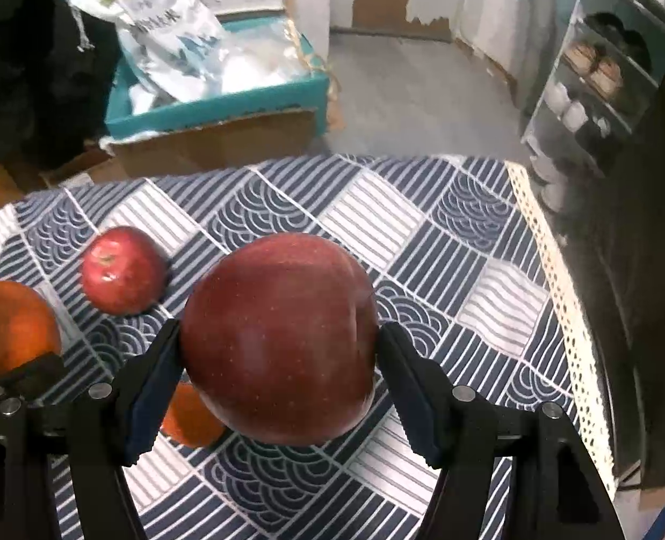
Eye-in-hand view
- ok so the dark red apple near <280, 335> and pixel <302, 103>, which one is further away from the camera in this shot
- pixel <302, 103>
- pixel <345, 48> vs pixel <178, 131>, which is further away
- pixel <345, 48>
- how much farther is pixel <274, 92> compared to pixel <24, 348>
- 0.320m
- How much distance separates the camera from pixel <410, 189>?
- 0.307m
